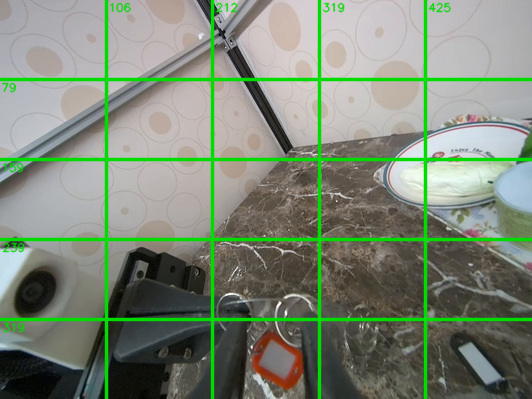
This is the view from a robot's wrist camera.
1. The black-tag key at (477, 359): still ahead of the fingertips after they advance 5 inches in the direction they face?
no
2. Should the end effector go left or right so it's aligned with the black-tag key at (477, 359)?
right
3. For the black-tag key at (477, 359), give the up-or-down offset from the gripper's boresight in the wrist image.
down by 5.2 inches
